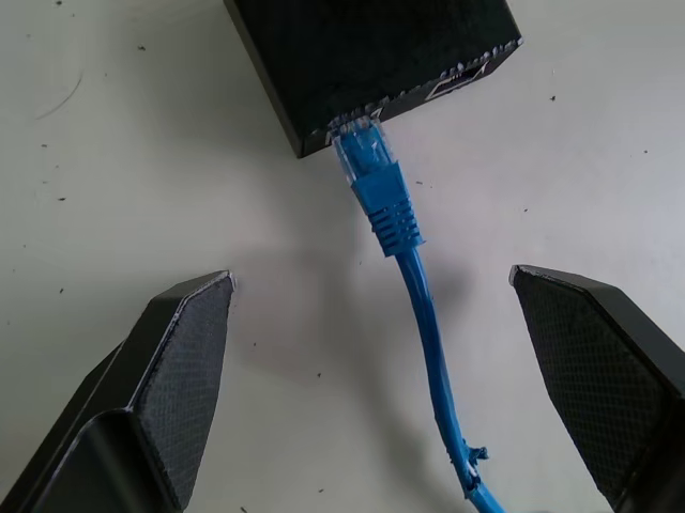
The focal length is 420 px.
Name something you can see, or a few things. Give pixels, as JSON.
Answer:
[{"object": "blue Ethernet cable", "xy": [413, 268]}]

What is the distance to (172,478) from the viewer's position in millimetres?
65

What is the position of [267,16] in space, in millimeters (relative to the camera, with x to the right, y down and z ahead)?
(-15, -50, 88)

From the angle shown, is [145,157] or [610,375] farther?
[145,157]

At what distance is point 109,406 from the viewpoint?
0.057m

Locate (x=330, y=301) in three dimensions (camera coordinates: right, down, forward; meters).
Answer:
(-0.002, 0.012, 0.109)

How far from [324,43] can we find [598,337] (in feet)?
0.255

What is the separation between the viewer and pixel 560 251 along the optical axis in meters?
0.118

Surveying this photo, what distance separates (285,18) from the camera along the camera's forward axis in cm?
8.8

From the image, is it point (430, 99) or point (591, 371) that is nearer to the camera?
point (591, 371)

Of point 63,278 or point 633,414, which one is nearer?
point 633,414

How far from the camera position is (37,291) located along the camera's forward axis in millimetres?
101

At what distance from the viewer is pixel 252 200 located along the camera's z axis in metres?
0.107

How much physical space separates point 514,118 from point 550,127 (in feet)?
0.038

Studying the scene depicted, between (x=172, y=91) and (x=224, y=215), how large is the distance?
3.3cm

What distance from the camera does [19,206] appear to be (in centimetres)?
10.2

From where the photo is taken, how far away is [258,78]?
4.15 inches

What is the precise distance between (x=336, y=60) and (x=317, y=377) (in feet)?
0.248
